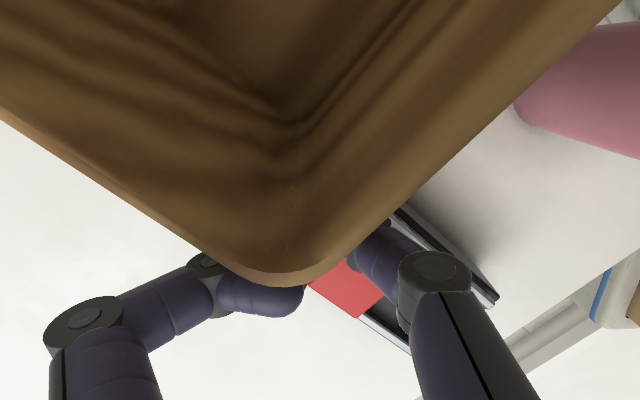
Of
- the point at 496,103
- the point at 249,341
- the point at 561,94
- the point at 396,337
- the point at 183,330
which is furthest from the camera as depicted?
the point at 249,341

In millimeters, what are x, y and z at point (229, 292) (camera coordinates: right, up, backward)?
(-27, -27, -95)

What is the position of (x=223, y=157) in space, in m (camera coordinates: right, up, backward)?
(-0.032, 0.014, -0.106)

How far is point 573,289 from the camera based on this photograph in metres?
0.252

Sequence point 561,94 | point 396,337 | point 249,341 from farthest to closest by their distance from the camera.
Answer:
point 249,341, point 396,337, point 561,94

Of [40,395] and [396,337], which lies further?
[40,395]

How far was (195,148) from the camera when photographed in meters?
0.098

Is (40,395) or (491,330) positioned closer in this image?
(491,330)

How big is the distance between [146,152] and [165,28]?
95mm

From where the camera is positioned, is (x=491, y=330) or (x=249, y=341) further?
(x=249, y=341)

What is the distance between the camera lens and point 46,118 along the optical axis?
68 millimetres

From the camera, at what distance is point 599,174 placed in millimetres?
212

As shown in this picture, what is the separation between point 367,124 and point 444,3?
56mm

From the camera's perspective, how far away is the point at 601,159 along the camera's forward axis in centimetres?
20.8

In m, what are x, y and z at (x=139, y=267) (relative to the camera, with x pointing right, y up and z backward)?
(-0.133, -0.050, -0.235)

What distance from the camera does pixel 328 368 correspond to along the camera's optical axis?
282mm

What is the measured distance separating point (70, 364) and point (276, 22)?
0.536 feet

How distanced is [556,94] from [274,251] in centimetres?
15.8

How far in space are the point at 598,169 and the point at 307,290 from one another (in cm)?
21.7

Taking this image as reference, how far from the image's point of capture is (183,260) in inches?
9.19

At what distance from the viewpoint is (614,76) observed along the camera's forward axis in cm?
12.5

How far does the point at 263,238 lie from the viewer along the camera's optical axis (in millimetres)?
91

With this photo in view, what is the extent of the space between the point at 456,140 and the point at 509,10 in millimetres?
39
